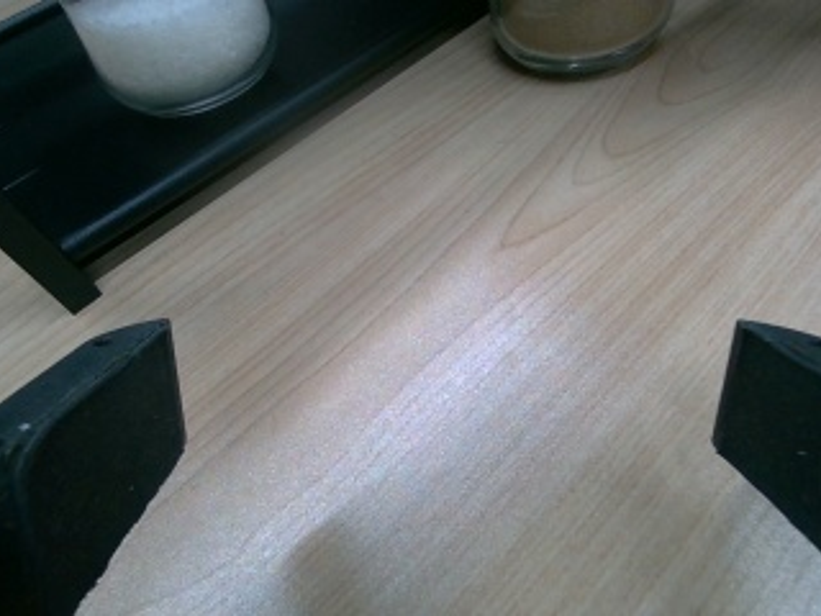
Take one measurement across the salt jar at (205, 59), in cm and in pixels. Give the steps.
Physical size ~ 5.9 cm
Opposite edges: (91, 59), (270, 59)
Apparent size = 270 - 91 = 179 px
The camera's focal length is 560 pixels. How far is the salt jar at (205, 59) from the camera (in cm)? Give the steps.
Depth = focal length * physical size / apparent size = 560 * 5.9 / 179 = 18.5 cm
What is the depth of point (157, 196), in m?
0.172
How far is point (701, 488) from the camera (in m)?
0.104
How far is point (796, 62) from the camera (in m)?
0.171
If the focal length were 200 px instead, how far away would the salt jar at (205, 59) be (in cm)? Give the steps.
Depth = focal length * physical size / apparent size = 200 * 5.9 / 179 = 6.6 cm
